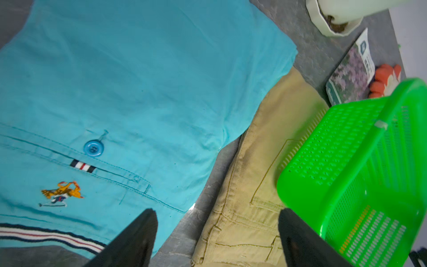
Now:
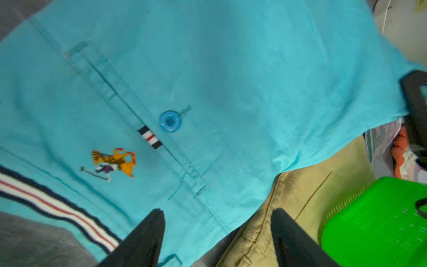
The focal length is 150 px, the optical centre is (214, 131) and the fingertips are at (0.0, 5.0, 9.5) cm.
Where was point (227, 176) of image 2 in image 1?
[166, 171]
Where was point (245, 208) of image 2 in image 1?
[191, 188]
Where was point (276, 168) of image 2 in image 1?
[212, 148]
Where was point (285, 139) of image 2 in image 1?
[209, 123]
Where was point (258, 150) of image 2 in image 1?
[186, 141]
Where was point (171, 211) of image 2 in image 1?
[125, 211]
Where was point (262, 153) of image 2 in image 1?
[190, 143]
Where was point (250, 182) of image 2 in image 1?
[189, 167]
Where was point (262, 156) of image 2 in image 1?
[191, 145]
